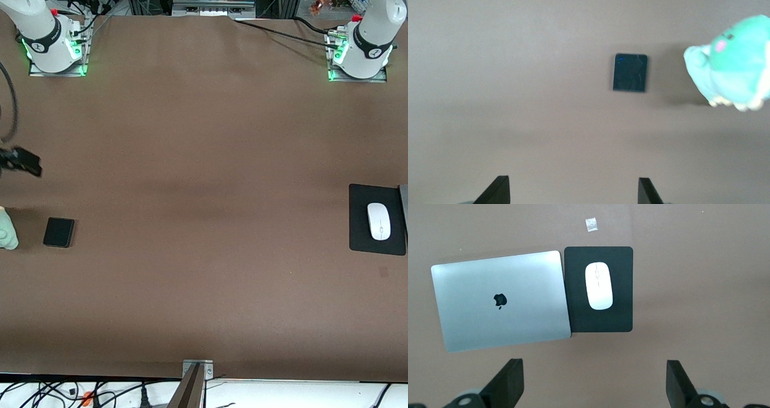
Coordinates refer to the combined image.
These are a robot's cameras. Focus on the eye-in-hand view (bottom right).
[INFO] forward distance from the jaw tips along the tool axis to the mouse at [599, 285]: 39.6 cm
